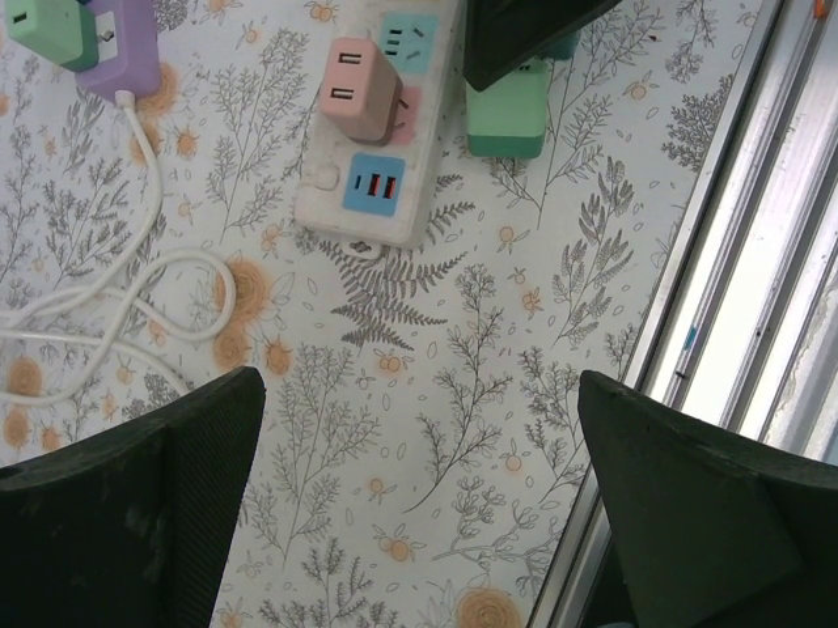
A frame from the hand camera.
Along the camera's left-right direction, which way would the teal plug located at (504,114) have to move to get farther from the pink plug located at (362,85): left or right? Answer: right
From the camera's view, which way should the pink plug located at (362,85) not be slid if it is meant to get closer to the teal plug located at (504,114) sideways: right or left? Answer: left
